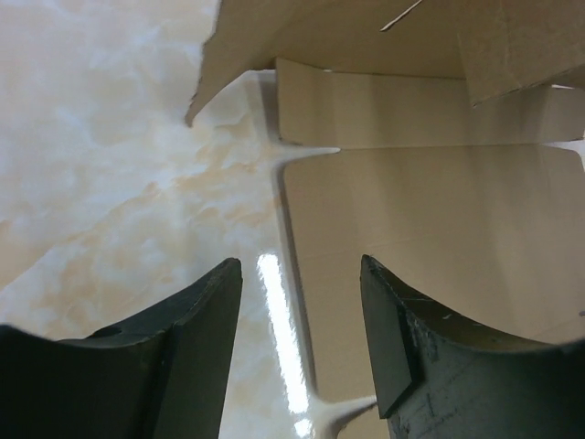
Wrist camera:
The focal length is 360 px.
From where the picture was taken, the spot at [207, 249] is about 21.4 centimeters away.
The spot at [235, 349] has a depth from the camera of 21.1 centimeters.
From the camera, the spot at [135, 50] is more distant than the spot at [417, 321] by 13.4 centimeters.
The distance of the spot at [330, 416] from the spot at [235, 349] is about 7.9 centimeters.
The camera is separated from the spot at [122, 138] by 20.4 centimeters.
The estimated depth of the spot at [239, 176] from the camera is 23.2 centimeters.
